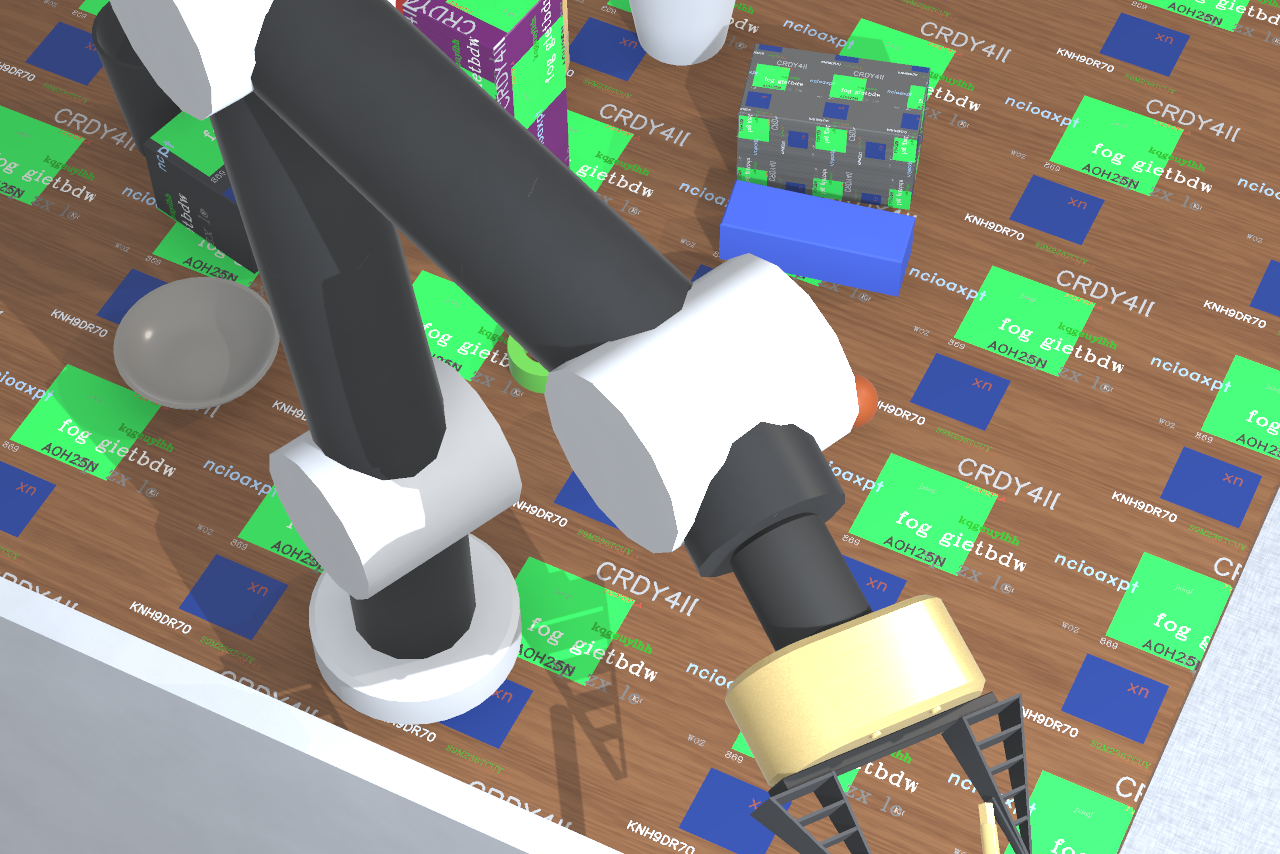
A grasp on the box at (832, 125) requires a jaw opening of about 0.12 metres.
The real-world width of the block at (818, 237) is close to 0.05 metres.
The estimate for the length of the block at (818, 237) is 0.13 metres.
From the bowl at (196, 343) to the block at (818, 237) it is 0.42 metres.
